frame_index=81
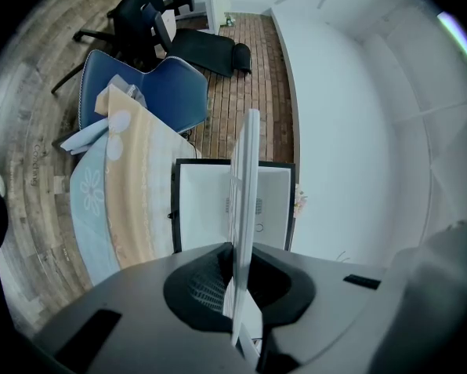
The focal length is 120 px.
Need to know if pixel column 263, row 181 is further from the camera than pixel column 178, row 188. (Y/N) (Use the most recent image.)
Y
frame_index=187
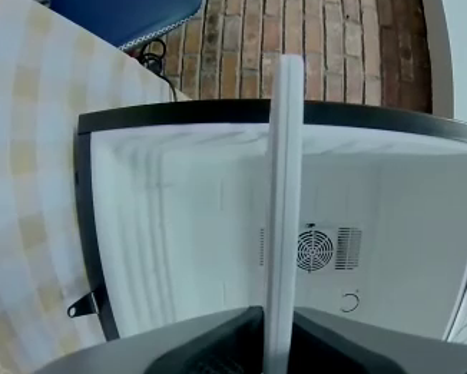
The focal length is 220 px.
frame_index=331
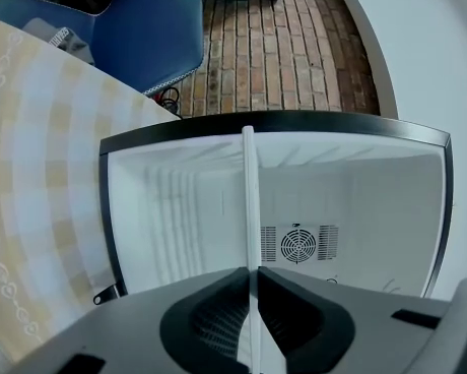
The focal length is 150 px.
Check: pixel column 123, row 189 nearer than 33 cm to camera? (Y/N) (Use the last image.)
Y
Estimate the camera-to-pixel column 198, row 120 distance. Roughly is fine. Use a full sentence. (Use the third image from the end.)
Looking through the camera, pixel column 198, row 120 is about 62 cm away.
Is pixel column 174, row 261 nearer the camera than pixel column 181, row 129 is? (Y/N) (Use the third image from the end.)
Y
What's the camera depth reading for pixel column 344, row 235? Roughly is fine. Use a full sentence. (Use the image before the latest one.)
The camera is separated from pixel column 344, row 235 by 38 cm.
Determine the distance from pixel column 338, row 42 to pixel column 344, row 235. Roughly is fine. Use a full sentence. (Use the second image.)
The 3D distance between pixel column 338, row 42 and pixel column 344, row 235 comes to 56 cm.
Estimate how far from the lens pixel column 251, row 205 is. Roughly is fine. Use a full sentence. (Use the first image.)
Measured from the camera, pixel column 251, row 205 is 7 cm away.
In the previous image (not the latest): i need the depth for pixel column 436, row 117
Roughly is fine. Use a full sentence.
Measured from the camera, pixel column 436, row 117 is 15 cm away.
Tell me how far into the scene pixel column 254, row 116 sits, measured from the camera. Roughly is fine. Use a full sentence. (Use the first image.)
Relative to the camera, pixel column 254, row 116 sits at a depth of 7 cm.
